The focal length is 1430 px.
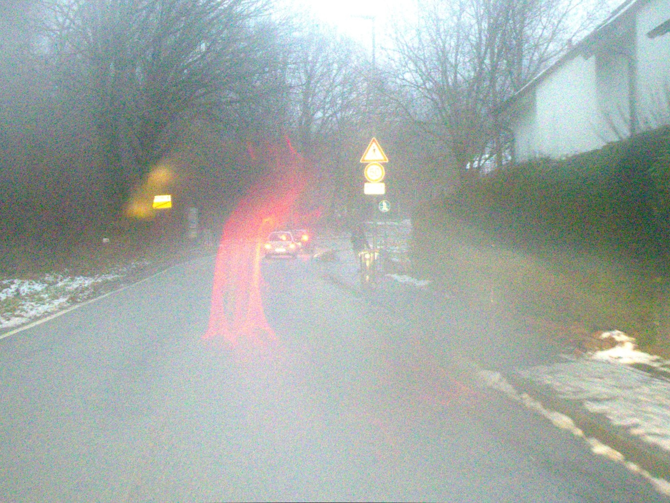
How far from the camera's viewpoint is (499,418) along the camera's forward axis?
38.9 ft

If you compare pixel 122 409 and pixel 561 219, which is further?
pixel 561 219

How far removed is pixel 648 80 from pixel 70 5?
28.5m

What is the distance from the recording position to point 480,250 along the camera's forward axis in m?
25.8

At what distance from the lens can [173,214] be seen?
2663 inches

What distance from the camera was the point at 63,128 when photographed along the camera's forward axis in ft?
141

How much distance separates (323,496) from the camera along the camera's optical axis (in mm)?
8270

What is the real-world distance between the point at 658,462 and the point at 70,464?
3.77 metres

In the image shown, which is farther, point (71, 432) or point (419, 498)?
point (71, 432)

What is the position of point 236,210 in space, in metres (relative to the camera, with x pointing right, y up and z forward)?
(-4.66, 1.93, 67.84)

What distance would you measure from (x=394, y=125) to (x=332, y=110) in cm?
191

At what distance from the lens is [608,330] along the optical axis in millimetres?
16286

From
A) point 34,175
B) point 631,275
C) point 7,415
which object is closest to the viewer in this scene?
point 7,415

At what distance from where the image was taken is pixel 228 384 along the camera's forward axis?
564 inches

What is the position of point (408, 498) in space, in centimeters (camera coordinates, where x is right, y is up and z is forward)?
(43, -141, 828)

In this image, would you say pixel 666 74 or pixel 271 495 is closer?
pixel 271 495

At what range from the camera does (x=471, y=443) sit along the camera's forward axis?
10362 mm

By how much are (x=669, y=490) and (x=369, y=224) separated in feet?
114

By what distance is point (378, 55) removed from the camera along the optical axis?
42.8 metres

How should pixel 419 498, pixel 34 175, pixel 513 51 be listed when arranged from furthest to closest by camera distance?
pixel 513 51, pixel 34 175, pixel 419 498

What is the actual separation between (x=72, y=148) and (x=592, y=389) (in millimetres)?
36906

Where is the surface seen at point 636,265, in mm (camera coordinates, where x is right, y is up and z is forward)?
(3099, -149, 14810)

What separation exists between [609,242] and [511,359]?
1.71 meters
